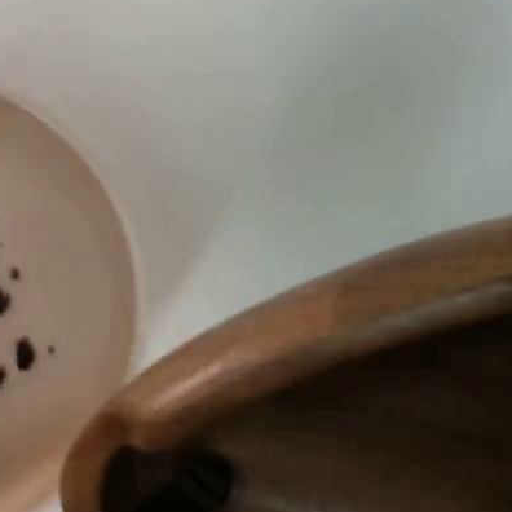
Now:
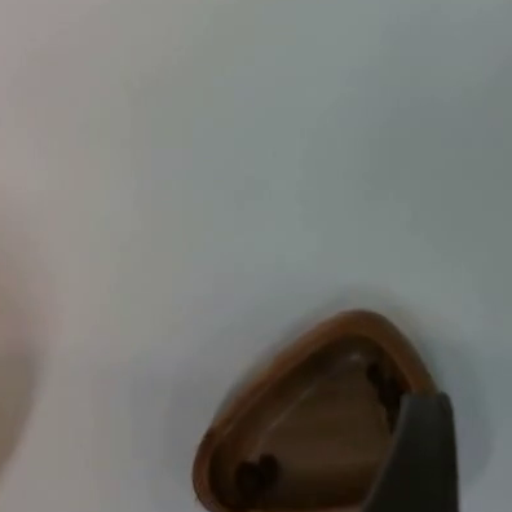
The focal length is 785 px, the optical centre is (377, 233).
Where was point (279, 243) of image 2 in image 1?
[319, 122]
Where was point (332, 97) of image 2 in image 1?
[387, 8]
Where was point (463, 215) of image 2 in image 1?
[475, 134]
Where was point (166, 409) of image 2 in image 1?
[199, 238]
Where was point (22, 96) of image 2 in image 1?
out of view
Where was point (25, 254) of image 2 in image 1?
[95, 78]
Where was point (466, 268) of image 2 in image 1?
[468, 178]
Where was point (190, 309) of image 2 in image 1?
[233, 160]
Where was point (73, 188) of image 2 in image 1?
[147, 31]
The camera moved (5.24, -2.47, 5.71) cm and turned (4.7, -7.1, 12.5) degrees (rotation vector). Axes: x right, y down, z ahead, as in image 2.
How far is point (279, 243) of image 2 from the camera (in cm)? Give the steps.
Match in image 1: (319, 122)
Lens distortion: small
With the camera's turn undone = (319, 122) rotated by (-4.7, 7.1, -12.5) degrees = (400, 191)
Disparity in x = 400 - 279 = 121 px
Pixels from centre = 400 - 377 = 23 px
Depth = (focal length · move right - pixels from centre · move ahead) / disparity = (785 · 5.24 - 23 · 5.71) / 121 = (4113.4 - 131.33) / 121 = 3982.07 / 121 = 32.9 cm
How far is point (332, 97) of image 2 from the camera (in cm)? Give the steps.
Match in image 1: (387, 8)
Lens distortion: small
With the camera's turn undone = (387, 8) rotated by (-4.7, 7.1, -12.5) degrees = (441, 67)
Disparity in x = 441 - 332 = 109 px
Pixels from centre = 441 - 377 = 64 px
Depth = (focal length · move right - pixels from centre · move ahead) / disparity = (785 · 5.24 - 64 · 5.71) / 109 = (4113.4 - 365.44) / 109 = 3747.96 / 109 = 34.4 cm
